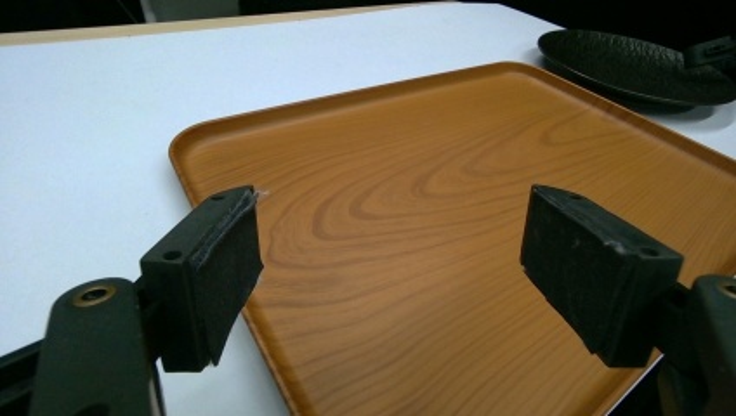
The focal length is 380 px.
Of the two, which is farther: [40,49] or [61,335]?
[40,49]

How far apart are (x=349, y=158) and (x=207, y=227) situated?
191 mm

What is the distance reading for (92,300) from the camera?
0.068 metres

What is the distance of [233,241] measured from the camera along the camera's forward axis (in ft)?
0.290

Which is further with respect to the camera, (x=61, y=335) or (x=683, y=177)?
(x=683, y=177)

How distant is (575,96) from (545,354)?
30.4 cm

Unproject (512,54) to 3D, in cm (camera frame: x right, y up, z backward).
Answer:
(18.5, 19.7, -47.9)

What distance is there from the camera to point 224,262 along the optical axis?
0.084 m

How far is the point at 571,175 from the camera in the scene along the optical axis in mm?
280

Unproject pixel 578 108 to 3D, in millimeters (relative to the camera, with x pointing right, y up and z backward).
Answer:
(208, 99, -369)

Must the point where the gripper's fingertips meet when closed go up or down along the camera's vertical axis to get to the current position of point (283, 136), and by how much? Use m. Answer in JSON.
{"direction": "up", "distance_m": 0.049}

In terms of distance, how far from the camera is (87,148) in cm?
25.0

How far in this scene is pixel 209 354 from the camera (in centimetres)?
7.7

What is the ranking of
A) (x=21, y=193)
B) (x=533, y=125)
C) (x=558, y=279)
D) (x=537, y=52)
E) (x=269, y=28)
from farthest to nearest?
(x=537, y=52)
(x=269, y=28)
(x=533, y=125)
(x=21, y=193)
(x=558, y=279)

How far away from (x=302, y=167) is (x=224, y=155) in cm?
5.4

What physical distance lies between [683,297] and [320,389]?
126mm

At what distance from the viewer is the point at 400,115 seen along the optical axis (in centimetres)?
32.1

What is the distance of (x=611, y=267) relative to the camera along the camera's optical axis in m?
0.074

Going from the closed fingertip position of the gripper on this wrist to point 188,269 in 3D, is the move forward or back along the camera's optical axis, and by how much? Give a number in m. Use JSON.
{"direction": "back", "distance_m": 0.038}

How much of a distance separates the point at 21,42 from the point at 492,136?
46.8cm

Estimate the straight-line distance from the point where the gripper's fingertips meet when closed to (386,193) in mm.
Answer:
136

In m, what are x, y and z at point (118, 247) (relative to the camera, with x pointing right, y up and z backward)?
(-0.129, -0.020, -0.194)

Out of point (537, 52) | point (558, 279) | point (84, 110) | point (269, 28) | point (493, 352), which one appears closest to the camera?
point (558, 279)

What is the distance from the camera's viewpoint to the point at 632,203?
26.4 centimetres

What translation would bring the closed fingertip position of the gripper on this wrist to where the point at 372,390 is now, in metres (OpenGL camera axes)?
(-0.003, -0.080, -0.046)

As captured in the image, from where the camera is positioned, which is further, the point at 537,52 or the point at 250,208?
the point at 537,52

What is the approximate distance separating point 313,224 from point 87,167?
0.151 meters
